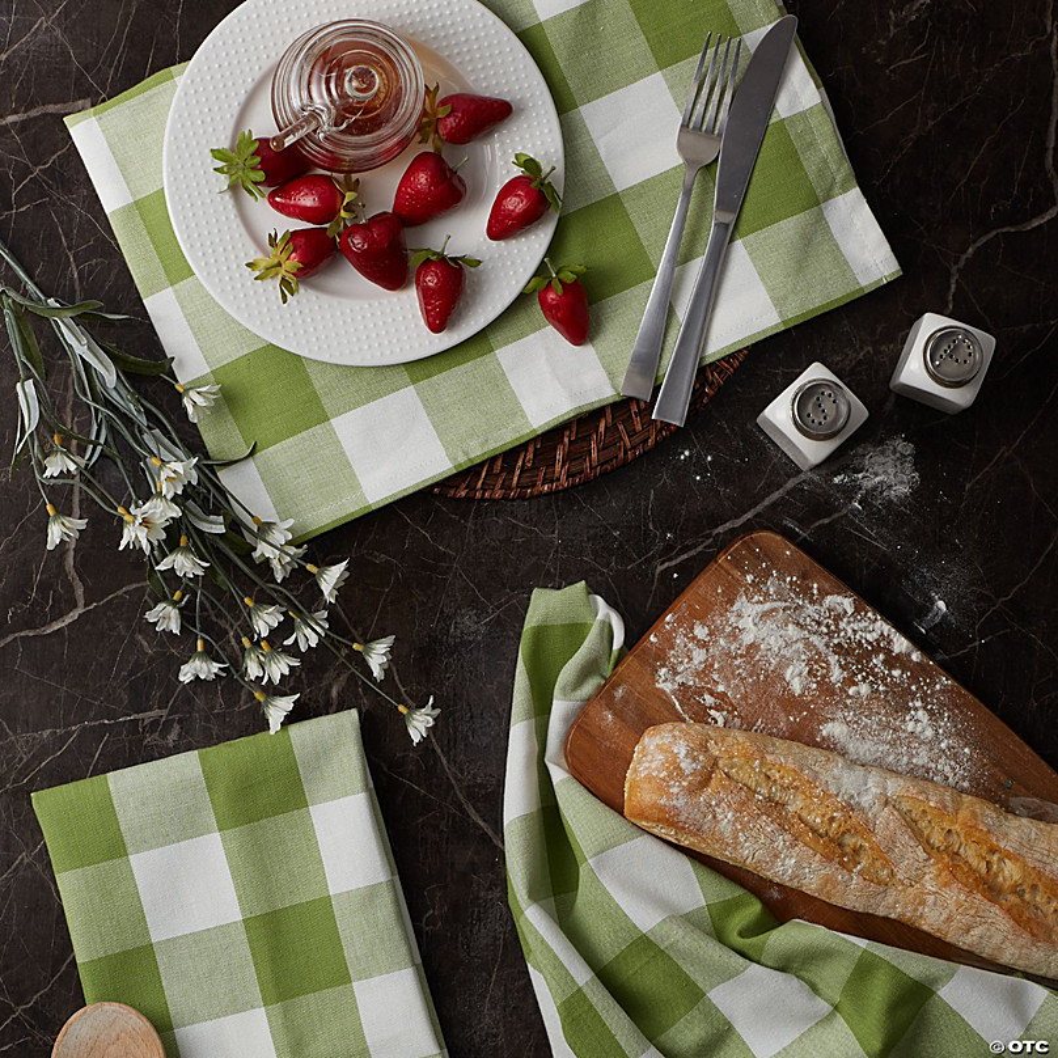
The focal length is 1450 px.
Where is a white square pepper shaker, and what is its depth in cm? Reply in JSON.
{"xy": [812, 417], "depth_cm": 78.4}
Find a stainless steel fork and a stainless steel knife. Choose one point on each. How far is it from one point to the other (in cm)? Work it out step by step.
Stainless steel fork: at (694, 159), depth ≈ 78.8 cm
Stainless steel knife: at (724, 207), depth ≈ 78.6 cm
Gap across the image ≈ 3.1 cm
Depth gap = 78.8 - 78.6 = 0.2 cm
Straight-line distance = √(gap across the image² + depth gap²) = √(3.1² + 0.2²) = 3.1 cm
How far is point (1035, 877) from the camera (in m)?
0.74
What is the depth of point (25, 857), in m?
0.81
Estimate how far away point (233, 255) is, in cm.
77.2
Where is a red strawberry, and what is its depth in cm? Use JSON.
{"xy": [258, 164], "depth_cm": 75.5}
